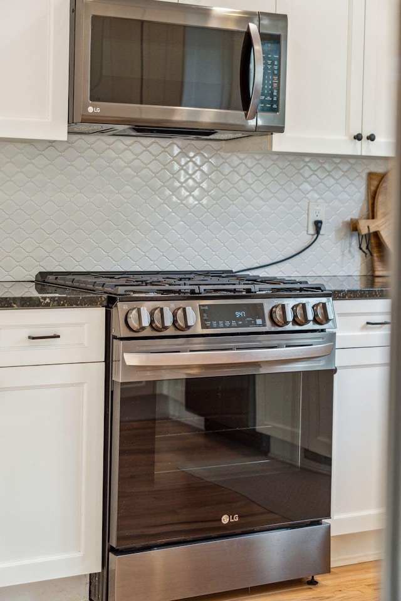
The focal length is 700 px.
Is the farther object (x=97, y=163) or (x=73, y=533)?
(x=97, y=163)

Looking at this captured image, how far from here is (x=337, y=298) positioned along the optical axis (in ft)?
7.87

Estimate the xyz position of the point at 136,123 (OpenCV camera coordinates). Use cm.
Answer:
(-21, -58, 230)

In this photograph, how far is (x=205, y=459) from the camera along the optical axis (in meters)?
2.12

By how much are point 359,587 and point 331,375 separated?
72 cm

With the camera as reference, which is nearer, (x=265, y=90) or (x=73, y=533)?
(x=73, y=533)

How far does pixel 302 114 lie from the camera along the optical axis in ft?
8.72

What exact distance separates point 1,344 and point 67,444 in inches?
13.9

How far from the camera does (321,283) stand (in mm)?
2426

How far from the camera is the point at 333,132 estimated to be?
2713 millimetres

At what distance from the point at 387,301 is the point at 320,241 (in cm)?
278

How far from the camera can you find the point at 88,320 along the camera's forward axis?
79.4 inches

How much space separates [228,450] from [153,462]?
0.25 meters

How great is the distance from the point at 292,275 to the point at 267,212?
30cm

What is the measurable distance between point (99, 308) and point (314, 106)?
1237mm

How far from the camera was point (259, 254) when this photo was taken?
295 centimetres

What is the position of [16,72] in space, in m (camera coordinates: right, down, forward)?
(-0.58, -0.72, 2.22)

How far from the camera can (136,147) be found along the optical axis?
8.80ft

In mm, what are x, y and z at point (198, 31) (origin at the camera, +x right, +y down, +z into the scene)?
(-5, -912, 2383)

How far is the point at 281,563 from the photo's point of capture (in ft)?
7.47

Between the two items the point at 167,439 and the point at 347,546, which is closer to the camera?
the point at 167,439
